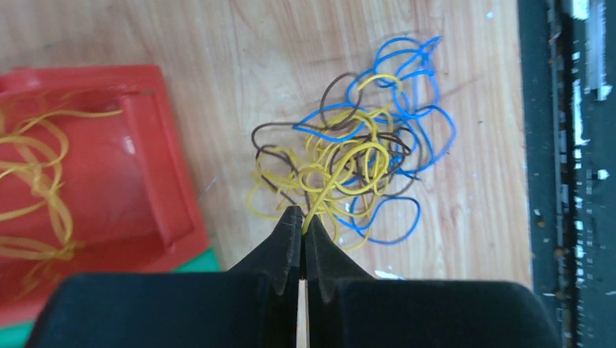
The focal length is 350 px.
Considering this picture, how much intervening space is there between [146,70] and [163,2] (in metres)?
0.057

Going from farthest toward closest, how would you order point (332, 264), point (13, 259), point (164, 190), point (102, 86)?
point (13, 259), point (164, 190), point (102, 86), point (332, 264)

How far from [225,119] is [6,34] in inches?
5.89

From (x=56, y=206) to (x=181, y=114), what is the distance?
112mm

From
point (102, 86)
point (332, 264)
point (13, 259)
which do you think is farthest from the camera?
point (13, 259)

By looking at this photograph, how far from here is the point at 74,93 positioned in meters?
0.180

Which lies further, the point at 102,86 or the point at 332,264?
the point at 102,86

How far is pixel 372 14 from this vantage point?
9.02 inches

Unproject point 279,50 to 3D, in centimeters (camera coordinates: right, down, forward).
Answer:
(-1.9, -8.3, 23.1)

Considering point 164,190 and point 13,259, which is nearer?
point 164,190

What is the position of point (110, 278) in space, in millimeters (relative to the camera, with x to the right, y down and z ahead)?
(-20, 10, 34)

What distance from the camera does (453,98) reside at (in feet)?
0.801

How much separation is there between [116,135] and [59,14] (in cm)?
8.4

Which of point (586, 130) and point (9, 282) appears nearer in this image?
point (9, 282)

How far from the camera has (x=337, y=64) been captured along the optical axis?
0.771 feet

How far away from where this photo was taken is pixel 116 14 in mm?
221

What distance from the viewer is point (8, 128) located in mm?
204

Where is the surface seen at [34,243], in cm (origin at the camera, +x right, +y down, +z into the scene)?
(-19.9, 5.1, 24.7)

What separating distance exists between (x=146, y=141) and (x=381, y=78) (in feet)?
0.515

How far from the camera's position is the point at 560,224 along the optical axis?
280 mm

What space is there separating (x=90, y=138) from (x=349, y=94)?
181 millimetres

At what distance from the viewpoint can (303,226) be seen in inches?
4.83

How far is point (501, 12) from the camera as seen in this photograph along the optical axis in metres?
0.233
